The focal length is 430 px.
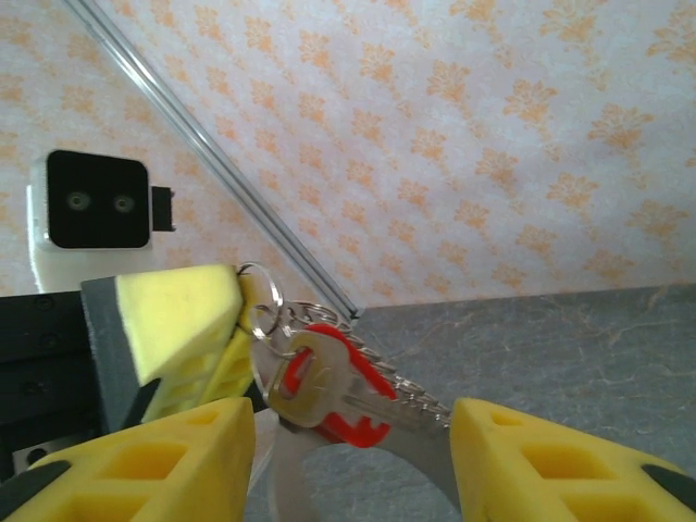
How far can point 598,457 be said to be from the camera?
0.216ft

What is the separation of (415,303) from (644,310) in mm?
407

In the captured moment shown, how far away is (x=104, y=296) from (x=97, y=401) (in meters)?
0.050

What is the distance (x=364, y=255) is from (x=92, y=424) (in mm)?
688

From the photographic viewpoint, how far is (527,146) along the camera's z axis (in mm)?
502

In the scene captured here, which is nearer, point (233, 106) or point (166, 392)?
point (166, 392)

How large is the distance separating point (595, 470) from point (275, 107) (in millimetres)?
687

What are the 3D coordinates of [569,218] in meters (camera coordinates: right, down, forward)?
(0.276, -0.050, 0.539)

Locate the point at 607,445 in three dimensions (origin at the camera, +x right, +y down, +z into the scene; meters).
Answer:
(0.042, 0.031, 0.070)

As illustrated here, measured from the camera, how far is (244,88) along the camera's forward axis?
0.683 meters

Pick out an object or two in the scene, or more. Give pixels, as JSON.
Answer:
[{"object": "keyring", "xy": [313, 381]}, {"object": "small thin wire ring", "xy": [261, 296]}]

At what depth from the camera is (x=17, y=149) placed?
646mm

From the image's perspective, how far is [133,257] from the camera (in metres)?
0.192

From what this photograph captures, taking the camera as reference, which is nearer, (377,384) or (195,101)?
(377,384)

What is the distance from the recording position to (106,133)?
2.389 feet

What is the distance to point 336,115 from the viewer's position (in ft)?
2.046

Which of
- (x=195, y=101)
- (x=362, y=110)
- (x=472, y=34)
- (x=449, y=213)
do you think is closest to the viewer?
(x=472, y=34)

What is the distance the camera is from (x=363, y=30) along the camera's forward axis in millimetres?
508
